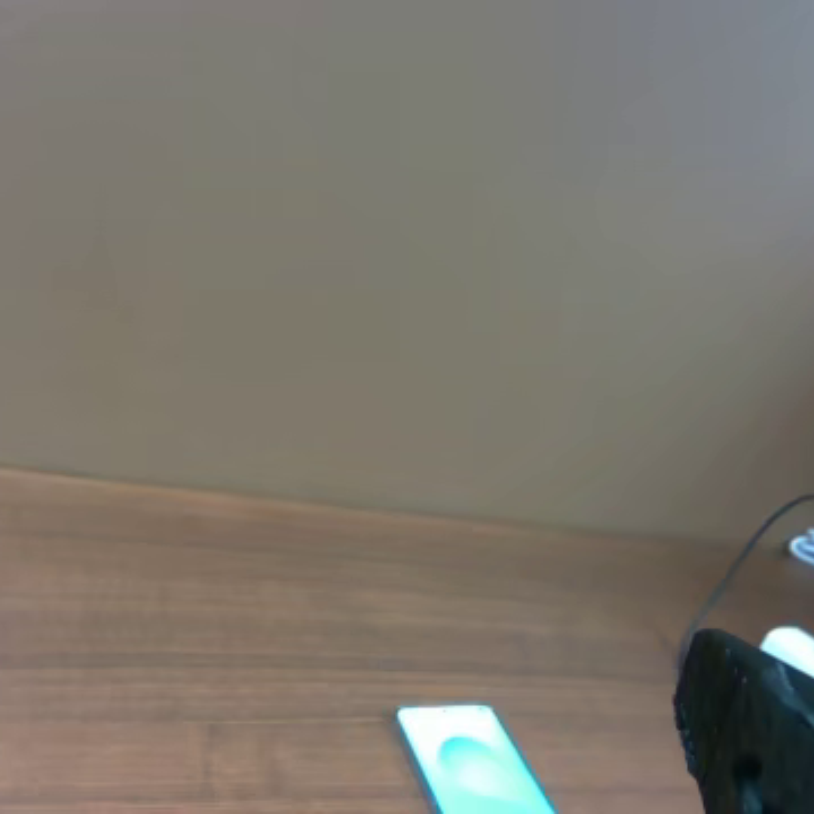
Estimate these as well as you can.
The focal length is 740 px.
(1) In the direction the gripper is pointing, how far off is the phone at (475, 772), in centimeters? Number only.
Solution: 21.4
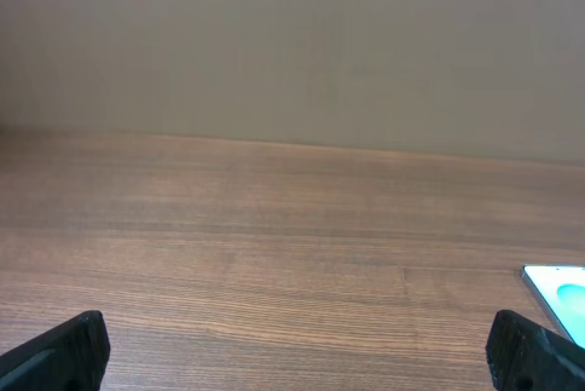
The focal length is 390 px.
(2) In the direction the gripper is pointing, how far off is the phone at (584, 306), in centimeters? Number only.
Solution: 18.7
